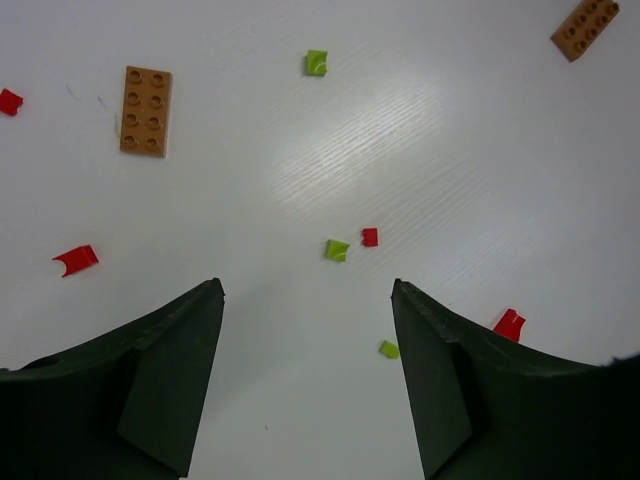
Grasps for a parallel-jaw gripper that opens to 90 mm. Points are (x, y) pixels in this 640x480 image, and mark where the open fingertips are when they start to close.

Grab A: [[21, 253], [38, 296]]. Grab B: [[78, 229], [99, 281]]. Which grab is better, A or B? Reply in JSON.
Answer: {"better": "B", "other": "misses"}

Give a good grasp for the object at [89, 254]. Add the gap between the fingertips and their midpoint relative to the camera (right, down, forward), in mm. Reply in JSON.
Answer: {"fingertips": [[63, 238], [87, 283]], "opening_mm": 39, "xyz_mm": [-190, 16, 298]}

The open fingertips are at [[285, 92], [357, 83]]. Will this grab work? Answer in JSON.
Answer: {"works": false, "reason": "misses"}

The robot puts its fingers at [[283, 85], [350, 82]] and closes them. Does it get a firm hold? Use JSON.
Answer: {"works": false, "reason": "misses"}

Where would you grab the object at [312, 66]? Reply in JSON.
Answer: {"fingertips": [[279, 68], [351, 56]]}

